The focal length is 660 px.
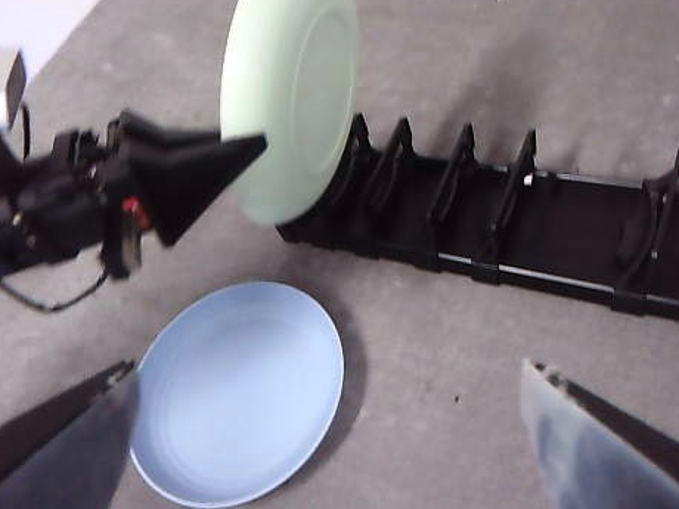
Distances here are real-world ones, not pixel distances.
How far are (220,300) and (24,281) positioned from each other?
10.65 inches

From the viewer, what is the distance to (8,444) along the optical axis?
92 millimetres

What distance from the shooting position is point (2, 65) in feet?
1.276

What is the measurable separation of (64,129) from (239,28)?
1.867 ft

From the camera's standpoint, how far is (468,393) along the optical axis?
0.518 m

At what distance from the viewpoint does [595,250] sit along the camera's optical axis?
54.0cm

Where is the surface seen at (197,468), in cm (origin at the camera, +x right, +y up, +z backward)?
(-11.8, -17.7, -55.3)

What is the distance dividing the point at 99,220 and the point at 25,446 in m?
0.328

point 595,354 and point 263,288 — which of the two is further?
point 263,288

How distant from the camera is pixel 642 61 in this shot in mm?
639

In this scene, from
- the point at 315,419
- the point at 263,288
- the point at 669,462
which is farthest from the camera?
the point at 263,288

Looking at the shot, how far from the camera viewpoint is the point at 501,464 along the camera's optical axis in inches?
18.98

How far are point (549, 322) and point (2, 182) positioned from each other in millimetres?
399

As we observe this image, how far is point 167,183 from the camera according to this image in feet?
1.319

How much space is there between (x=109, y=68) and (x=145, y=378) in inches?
20.17

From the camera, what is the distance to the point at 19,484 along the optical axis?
88mm

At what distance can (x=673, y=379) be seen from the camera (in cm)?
47.6

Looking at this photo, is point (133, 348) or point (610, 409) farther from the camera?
point (133, 348)

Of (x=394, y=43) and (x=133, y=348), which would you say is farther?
(x=394, y=43)

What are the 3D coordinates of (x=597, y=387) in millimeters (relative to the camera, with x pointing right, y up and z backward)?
(189, -98, -489)

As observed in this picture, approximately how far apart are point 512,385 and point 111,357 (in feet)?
1.250

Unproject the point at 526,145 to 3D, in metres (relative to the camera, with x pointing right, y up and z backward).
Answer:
(0.155, 0.091, -0.552)

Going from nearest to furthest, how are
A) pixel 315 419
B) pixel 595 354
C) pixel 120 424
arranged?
pixel 120 424
pixel 595 354
pixel 315 419
